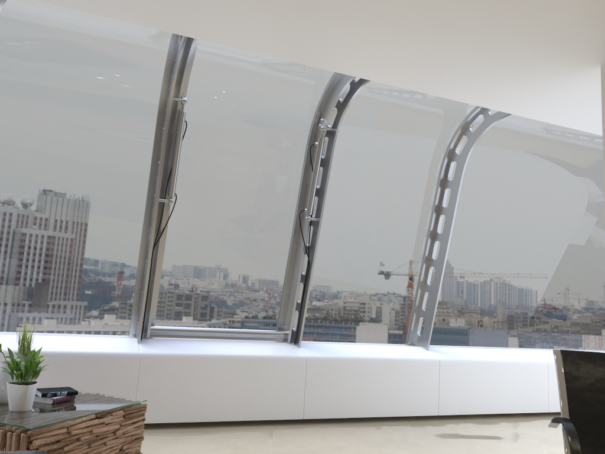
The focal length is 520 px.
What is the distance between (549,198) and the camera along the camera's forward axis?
643cm

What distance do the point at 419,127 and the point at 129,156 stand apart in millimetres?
2921

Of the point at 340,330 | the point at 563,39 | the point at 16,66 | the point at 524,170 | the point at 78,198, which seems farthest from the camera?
the point at 524,170

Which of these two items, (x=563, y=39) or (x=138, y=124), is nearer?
(x=563, y=39)

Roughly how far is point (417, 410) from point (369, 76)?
3.42 meters

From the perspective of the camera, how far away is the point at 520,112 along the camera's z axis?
15.1 feet

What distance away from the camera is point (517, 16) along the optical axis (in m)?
3.14

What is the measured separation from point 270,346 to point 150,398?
1216mm

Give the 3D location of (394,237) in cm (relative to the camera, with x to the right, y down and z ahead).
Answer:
(102, 11, 576)

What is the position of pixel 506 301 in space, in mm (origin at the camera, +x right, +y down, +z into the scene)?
(2513, 915, 6469)

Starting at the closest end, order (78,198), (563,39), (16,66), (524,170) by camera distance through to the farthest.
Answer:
(563,39)
(16,66)
(78,198)
(524,170)

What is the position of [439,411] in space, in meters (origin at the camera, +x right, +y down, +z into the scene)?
(1.45, 1.95, 5.52)

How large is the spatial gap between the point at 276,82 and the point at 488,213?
9.86ft

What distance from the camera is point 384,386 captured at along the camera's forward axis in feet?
17.4

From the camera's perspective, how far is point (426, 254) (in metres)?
5.91

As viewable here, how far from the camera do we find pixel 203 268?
508 centimetres

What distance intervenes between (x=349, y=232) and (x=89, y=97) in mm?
2809

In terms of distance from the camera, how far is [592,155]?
6.29 metres

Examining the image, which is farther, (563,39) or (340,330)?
(340,330)

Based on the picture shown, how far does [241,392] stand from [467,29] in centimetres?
349

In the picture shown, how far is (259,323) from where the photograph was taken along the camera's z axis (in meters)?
5.38

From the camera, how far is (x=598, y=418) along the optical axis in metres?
2.74

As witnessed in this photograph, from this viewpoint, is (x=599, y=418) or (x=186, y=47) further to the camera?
(x=186, y=47)
